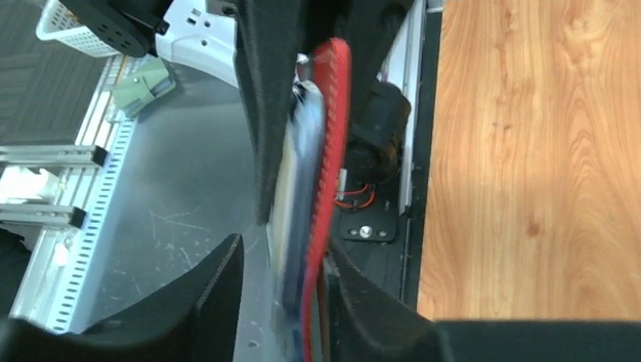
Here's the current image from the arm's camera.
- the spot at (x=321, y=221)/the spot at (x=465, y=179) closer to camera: the spot at (x=321, y=221)
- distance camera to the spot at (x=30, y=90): 89.1 inches
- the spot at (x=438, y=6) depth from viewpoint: 27.4 inches
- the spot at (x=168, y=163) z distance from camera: 26.7 inches
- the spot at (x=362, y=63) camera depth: 5.4 inches
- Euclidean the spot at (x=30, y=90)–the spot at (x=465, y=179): 97.9 inches
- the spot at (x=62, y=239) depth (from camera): 26.7 inches
